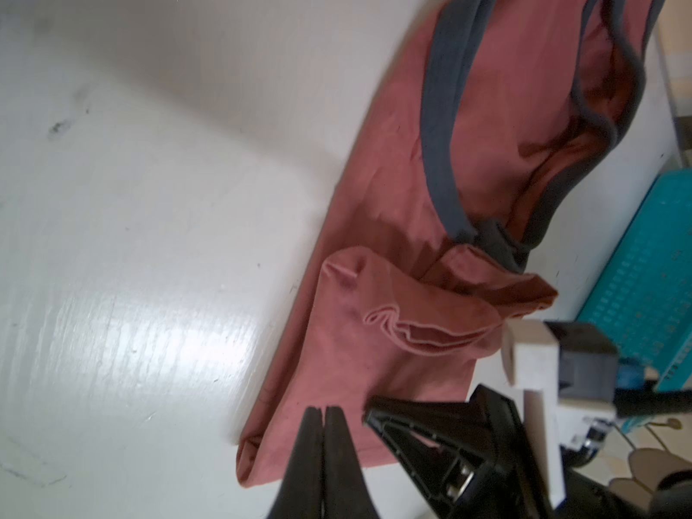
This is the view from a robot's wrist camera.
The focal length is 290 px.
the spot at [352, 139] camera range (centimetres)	17.0
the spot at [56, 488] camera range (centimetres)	14.8
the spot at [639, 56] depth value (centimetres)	25.7
